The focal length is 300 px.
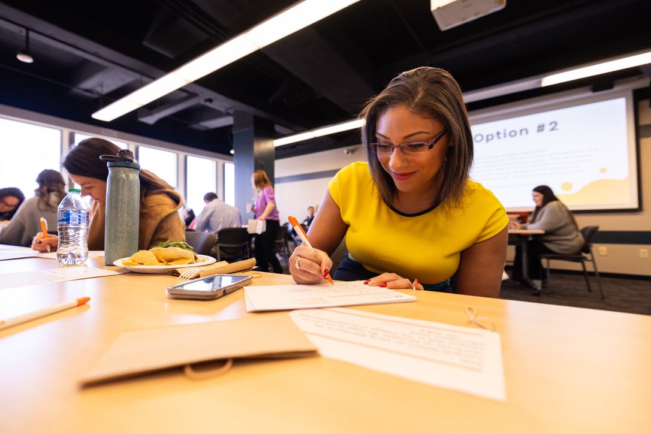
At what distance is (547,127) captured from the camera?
16.7 feet

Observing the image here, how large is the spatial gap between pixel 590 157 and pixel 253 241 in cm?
542

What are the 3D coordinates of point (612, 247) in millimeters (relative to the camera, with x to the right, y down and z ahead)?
(4376, 471, 4748)

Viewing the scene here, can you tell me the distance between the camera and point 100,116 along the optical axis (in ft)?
15.8

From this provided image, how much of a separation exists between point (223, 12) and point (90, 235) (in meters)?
2.55

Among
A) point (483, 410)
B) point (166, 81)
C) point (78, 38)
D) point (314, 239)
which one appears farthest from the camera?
point (166, 81)

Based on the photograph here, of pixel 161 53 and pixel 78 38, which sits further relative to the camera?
pixel 161 53

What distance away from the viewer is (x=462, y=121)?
1.00 m

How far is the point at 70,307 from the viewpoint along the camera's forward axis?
517 millimetres

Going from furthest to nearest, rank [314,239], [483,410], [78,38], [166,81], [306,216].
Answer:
1. [306,216]
2. [166,81]
3. [78,38]
4. [314,239]
5. [483,410]

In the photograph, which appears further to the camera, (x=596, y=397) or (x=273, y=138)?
(x=273, y=138)

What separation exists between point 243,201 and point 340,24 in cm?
341

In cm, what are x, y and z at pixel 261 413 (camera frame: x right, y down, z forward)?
(-5, 16, 25)

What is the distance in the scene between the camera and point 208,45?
12.8ft

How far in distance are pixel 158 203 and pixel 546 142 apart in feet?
19.4

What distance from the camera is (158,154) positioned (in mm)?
7105

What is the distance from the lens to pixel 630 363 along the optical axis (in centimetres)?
35

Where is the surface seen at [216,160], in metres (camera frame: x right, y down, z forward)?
(-3.13, -1.62, 8.50)

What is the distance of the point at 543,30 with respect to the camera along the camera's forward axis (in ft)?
12.0

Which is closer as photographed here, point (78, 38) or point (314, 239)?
point (314, 239)

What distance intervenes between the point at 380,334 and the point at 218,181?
8.96 meters

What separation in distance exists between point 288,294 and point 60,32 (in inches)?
167

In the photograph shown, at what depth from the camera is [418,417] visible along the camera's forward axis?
9.8 inches
